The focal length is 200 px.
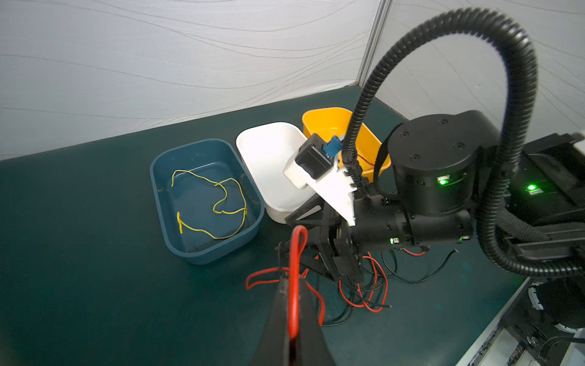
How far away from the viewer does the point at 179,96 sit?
1.901 ft

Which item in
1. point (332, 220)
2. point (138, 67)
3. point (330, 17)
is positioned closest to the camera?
point (332, 220)

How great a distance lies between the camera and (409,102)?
756mm

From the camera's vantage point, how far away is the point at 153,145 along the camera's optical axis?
0.54 meters

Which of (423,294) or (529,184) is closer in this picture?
(529,184)

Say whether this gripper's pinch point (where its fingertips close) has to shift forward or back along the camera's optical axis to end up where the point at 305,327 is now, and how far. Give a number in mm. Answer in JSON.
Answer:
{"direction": "back", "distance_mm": 28}

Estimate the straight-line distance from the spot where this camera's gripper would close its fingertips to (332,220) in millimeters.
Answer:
139

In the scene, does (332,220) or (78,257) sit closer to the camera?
(332,220)

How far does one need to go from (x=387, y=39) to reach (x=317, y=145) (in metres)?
0.79

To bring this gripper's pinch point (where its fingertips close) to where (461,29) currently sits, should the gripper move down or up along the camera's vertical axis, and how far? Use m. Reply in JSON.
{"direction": "up", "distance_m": 0.124}

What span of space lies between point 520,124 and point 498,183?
0.04 m

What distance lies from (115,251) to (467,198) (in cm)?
50.0

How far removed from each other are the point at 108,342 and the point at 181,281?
105mm

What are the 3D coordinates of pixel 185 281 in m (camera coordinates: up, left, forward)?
(-0.163, 0.171, 0.339)

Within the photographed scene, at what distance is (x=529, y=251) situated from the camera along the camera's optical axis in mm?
162

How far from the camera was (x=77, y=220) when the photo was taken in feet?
1.29

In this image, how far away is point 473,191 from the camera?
0.16 metres

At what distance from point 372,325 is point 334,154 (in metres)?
0.28

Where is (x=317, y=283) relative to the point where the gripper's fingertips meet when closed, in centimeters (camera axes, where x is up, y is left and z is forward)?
(-12.2, -5.1, 26.0)

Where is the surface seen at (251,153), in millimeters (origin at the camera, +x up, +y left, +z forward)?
(55, 96, 533)

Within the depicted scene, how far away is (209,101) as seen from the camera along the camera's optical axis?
63.2 centimetres

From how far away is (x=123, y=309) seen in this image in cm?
31.0

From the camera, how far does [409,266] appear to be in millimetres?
387

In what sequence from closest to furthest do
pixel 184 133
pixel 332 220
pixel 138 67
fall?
pixel 332 220
pixel 138 67
pixel 184 133

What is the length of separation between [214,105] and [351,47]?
54.6 cm

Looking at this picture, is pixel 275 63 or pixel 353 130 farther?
pixel 275 63

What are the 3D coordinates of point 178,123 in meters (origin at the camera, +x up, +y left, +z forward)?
(0.145, 0.324, 0.606)
